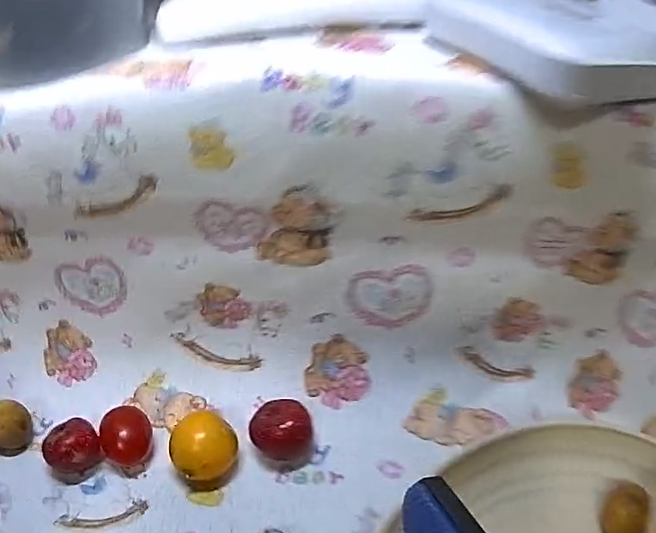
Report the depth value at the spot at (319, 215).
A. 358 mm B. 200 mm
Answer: B
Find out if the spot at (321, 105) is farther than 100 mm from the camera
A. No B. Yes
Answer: B
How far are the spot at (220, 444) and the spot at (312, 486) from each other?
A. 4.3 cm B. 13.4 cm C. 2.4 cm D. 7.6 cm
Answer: A
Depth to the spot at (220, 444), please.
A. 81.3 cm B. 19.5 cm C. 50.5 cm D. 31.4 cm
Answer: B
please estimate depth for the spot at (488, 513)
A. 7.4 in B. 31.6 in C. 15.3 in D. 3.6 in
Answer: A
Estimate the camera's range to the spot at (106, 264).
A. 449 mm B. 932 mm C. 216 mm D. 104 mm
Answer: C
